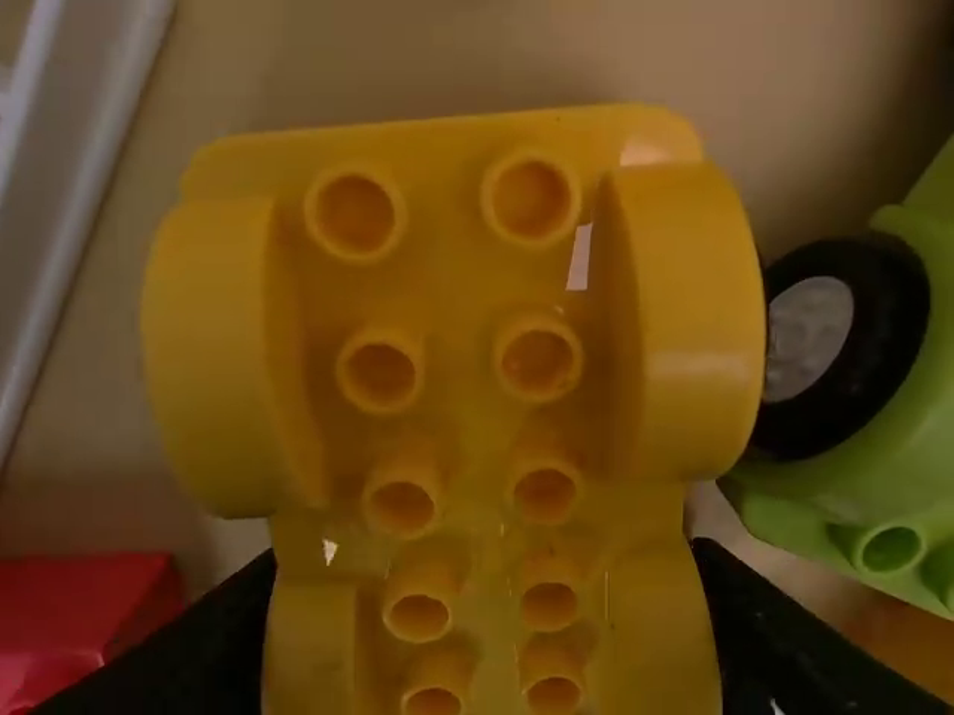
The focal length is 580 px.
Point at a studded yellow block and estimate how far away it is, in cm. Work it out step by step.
Position in the image: (464, 313)
Edge pixels: (154, 409), (756, 409)
Size in the image = 756 - 154 = 602 px
Physical size ~ 5.6 cm
Distance from the camera = focal length * physical size / size in the image = 580 * 5.6 / 602 = 5.4 cm
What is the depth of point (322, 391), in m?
0.062
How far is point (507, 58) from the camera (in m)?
0.071
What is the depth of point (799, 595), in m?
0.105
